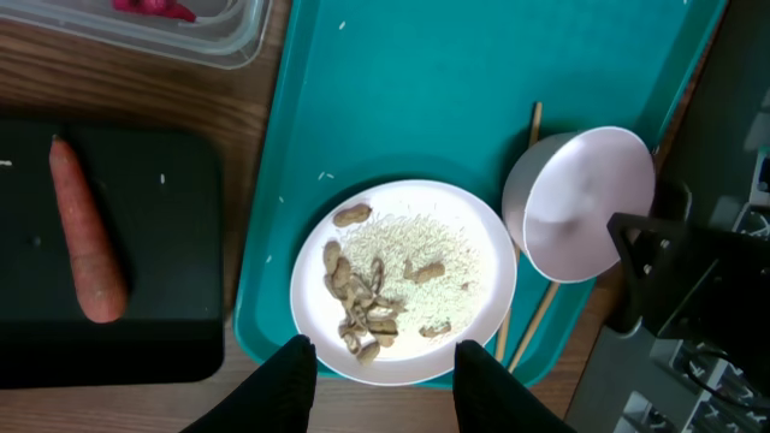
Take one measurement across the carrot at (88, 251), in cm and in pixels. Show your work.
Physical span ≈ 12.4 cm
Endpoints: (52, 143), (111, 320)
Apparent span = √((111 − 52)² + (320 − 143)²) = 187 px
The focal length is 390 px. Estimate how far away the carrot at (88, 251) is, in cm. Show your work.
Depth = focal length × physical span / apparent span = 390 × 12.4 / 187 = 25.9 cm
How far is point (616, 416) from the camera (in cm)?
37.0
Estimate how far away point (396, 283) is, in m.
0.314
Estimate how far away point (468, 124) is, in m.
0.300
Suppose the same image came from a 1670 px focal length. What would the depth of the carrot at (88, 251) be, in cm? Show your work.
Depth = focal length × physical span / apparent span = 1670 × 12.4 / 187 = 110.7 cm
